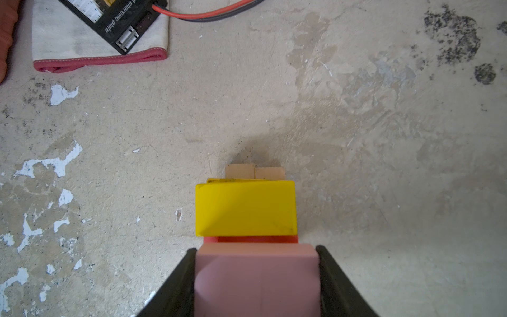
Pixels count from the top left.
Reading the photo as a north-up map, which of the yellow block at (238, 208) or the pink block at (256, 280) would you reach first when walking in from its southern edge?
the pink block
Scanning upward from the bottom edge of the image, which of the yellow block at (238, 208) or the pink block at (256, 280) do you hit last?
the yellow block
